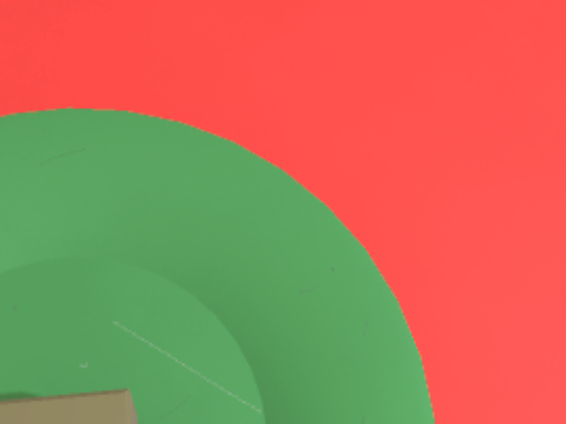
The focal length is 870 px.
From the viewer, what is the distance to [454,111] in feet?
0.73

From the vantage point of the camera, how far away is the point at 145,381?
0.598 feet

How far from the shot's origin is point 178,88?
0.22 metres

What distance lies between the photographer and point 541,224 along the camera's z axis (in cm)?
21.2

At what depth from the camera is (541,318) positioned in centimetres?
20.1

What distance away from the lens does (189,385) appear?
0.600ft

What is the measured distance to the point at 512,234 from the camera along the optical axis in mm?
210

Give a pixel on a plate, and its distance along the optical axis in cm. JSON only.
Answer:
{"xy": [46, 303], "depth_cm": 18.7}

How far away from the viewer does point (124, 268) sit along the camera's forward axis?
193mm
